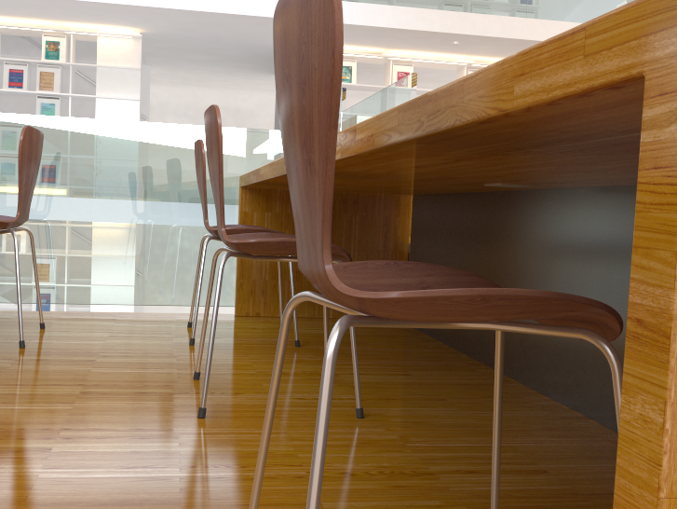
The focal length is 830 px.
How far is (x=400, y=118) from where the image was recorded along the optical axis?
1.05m

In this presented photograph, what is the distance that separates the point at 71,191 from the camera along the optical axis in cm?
340

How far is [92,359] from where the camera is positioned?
2.42m

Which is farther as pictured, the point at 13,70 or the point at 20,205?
the point at 13,70

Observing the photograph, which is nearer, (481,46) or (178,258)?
(178,258)

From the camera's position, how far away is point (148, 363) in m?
2.41

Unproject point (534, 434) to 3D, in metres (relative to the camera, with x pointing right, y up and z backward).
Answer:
(0.43, -0.40, -1.82)

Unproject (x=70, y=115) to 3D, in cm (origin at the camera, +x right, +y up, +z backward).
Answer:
(-292, 151, -896)

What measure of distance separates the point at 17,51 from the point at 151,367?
31.9ft

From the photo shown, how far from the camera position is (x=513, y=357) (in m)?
2.45

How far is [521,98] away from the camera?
69 cm

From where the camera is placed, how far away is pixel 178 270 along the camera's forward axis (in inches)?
139

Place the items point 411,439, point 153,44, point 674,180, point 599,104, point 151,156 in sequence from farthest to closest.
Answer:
point 153,44, point 151,156, point 411,439, point 599,104, point 674,180

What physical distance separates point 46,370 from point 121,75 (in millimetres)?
7323

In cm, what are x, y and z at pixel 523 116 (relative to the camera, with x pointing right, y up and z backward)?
(16, 12, -73)

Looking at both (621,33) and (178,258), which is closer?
(621,33)

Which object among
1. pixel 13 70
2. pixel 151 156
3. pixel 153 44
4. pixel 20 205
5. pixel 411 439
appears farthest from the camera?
pixel 153 44

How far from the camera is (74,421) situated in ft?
5.66

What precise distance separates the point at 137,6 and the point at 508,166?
7.18 metres

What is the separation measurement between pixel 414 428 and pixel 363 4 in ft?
23.2

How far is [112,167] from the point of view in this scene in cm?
344

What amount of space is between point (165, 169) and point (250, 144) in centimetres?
38

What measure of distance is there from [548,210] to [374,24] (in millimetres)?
6427
